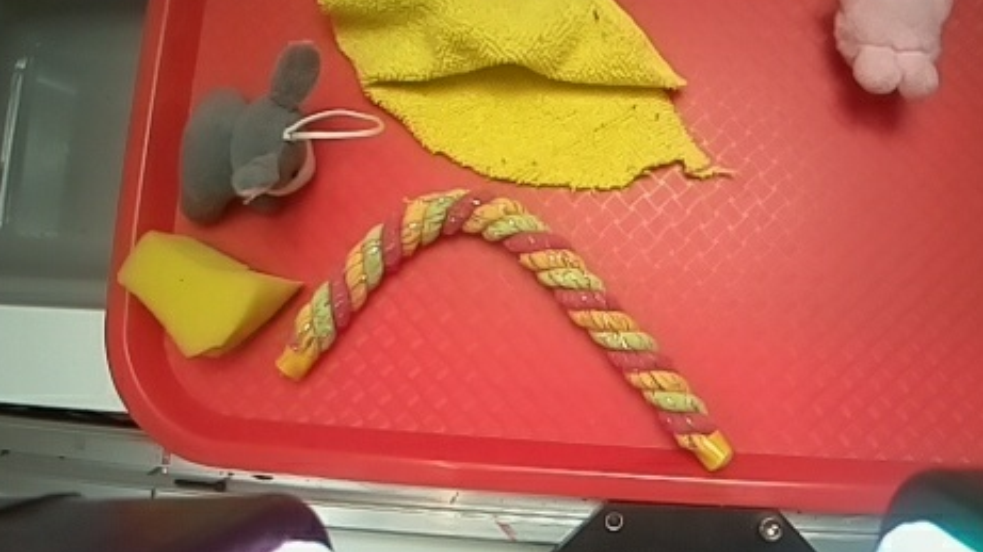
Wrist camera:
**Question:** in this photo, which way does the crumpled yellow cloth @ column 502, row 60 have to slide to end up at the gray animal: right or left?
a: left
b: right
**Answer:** a: left

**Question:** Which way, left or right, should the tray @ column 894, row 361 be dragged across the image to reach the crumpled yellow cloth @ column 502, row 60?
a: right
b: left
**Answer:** b: left

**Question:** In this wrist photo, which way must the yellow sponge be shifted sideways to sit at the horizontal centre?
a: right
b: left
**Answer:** a: right

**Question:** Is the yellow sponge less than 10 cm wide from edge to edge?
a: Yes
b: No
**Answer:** a: Yes

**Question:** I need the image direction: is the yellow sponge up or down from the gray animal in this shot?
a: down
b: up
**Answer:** a: down

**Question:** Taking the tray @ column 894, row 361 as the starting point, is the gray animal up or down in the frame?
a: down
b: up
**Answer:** b: up

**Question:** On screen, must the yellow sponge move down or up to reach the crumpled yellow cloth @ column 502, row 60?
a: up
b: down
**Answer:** a: up

